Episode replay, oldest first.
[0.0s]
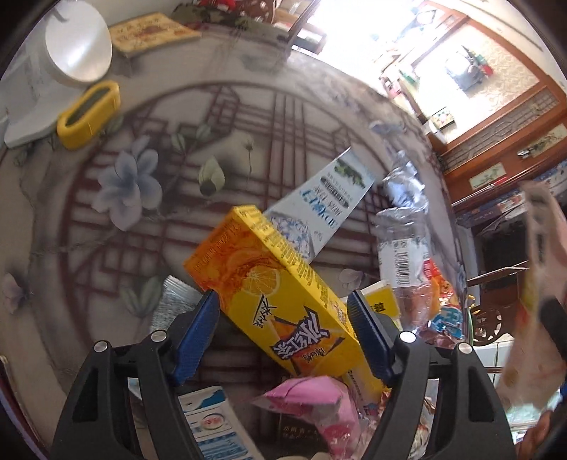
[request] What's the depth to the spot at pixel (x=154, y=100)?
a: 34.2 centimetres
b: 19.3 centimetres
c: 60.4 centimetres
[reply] b
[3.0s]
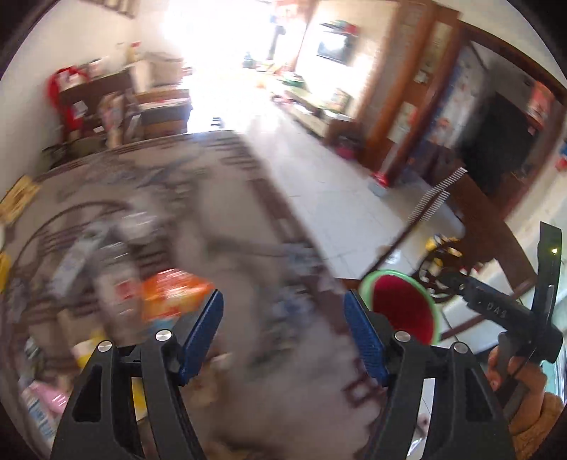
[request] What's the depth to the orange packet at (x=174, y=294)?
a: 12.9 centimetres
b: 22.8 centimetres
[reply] b
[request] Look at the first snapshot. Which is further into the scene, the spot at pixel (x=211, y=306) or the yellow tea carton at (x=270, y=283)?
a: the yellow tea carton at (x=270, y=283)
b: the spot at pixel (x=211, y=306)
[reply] a
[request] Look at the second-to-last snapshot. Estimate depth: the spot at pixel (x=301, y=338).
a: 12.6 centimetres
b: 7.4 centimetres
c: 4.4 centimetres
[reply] a
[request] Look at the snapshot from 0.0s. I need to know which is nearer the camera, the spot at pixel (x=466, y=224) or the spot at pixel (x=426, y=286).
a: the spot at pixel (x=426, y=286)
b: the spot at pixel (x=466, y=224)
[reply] a
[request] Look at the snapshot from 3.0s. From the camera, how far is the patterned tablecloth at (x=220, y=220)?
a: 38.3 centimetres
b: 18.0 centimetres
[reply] a
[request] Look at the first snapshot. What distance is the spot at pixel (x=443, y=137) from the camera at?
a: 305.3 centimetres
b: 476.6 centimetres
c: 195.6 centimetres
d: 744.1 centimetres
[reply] c
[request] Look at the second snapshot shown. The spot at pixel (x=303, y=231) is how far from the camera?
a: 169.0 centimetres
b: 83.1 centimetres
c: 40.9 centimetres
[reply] c
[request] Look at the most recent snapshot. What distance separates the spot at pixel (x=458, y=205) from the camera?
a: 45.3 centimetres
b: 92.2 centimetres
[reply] a
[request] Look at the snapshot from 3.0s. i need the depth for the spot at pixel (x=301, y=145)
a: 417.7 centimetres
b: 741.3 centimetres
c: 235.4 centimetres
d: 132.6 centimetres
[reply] c
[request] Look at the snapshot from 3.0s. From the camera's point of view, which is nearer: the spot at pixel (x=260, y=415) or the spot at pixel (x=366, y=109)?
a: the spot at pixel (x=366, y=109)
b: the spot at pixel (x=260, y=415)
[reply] b
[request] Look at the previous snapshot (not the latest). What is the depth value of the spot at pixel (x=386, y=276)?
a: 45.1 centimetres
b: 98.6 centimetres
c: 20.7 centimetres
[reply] c
